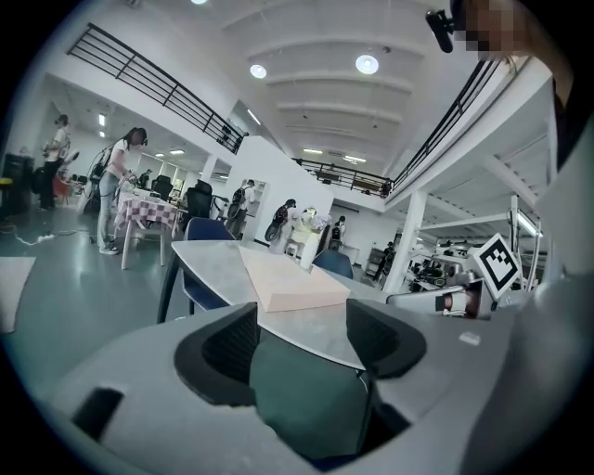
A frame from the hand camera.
Question: What's the depth to the point at x=316, y=341, in metres? Tell me briefly.
Answer: About 0.26 metres from the camera.

Question: Tell me if the point at x=236, y=160 is beyond 8 metres from the camera.
Answer: Nope.

Question: Which one is closer up, the point at x=318, y=314 or the point at x=377, y=156? Answer in a sentence.
Answer: That would be the point at x=318, y=314.

Question: is the point at x=297, y=120 closer than 2.5 metres to the camera
Answer: Nope.

Question: Between the point at x=290, y=219 and the point at x=387, y=187, what's closest to the camera? Answer in a sentence.
Answer: The point at x=290, y=219 is nearer.

Question: Please determine how far apart the point at x=387, y=187 and the point at x=377, y=156 are. [metres] Answer in a sentence.
Answer: They're about 3.07 metres apart.

Question: Length of the straight line joining the point at x=316, y=341 and the point at x=236, y=160, in metres? Tell me briefly.
Answer: Roughly 5.73 metres.

